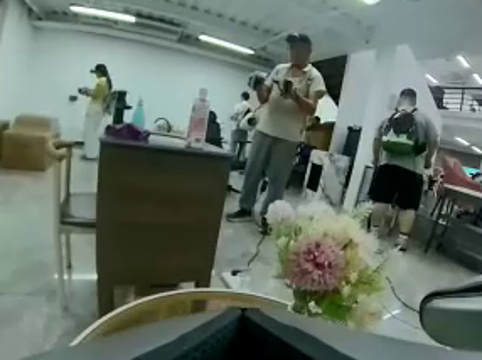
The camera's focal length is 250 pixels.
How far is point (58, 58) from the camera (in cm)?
400.2
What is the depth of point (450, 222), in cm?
233.3
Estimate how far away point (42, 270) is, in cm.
106.2
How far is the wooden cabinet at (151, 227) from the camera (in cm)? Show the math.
True span ≈ 45.4 cm
Edge pixels: (95, 224), (220, 231)
Span in the image = √((220 - 95)² + (231 - 224)²) = 125 px
Distance from the camera = focal length · true span / span in the image = 250 · 45.4 / 125 = 90.8 cm
